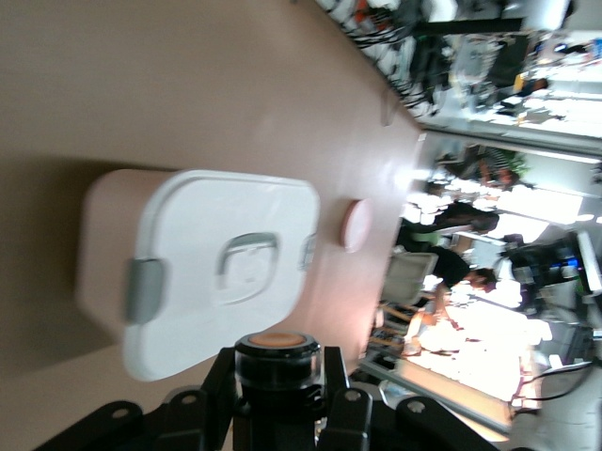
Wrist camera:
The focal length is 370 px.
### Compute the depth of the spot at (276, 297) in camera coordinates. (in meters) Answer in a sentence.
From where the picture was taken, the spot at (276, 297) is about 0.578 m away.

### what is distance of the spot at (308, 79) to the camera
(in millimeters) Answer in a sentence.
From the lens, the spot at (308, 79) is about 762 mm away.

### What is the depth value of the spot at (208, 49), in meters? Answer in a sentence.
The spot at (208, 49) sits 0.524 m from the camera.

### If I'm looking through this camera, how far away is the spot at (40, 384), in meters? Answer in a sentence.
The spot at (40, 384) appears at a camera distance of 0.445 m.

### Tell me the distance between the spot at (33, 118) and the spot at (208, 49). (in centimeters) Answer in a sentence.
Going straight from the spot at (33, 118) to the spot at (208, 49) covers 25.6 cm.

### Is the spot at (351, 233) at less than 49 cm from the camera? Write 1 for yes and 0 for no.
0

